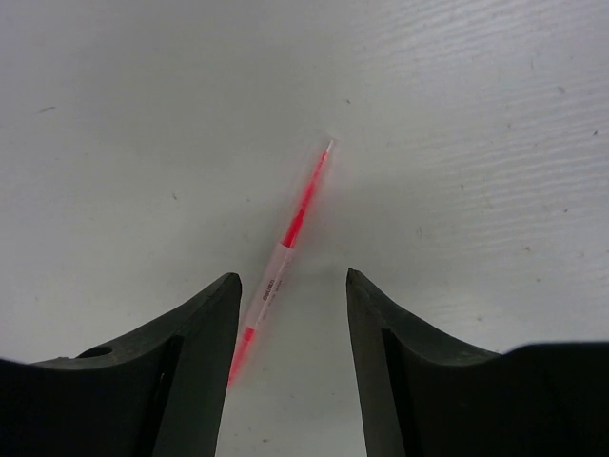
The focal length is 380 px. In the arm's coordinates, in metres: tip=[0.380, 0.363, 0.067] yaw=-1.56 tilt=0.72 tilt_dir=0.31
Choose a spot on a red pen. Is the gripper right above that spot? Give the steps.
Red pen: pixel (282, 256)
Where the gripper would land: (314, 256)
Offset right in the image: about -0.016 m
Offset up in the image: about -0.001 m
Image right, in the arm's axes = (cos(yaw), sin(yaw)) = (cos(-1.56), sin(-1.56)) = (0.011, -1.000)
Image up, in the arm's axes = (-sin(yaw), cos(yaw)) = (1.000, 0.011)
Move = offset right * image right + offset up * image up = -0.016 * (0.011, -1.000) + (-0.001) * (1.000, 0.011) = (-0.001, 0.016) m
New position = tip + move = (0.380, 0.363) + (-0.001, 0.016) = (0.379, 0.379) m
Length of the move = sqrt((-0.001)^2 + 0.016^2) = 0.016 m
Lined up (within 0.02 m)? 0.016 < 0.02, so yes
